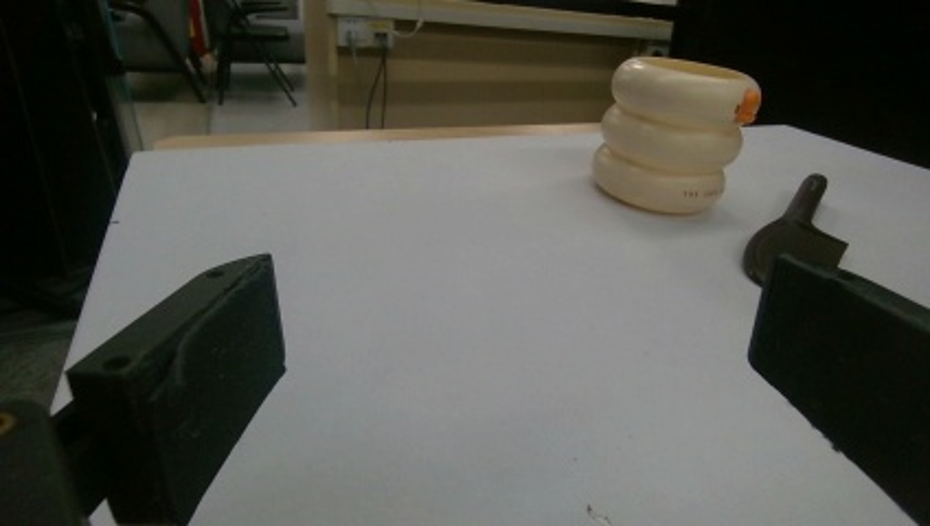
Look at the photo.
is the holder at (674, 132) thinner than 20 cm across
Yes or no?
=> yes
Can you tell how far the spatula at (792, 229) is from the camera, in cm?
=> around 33.1 cm
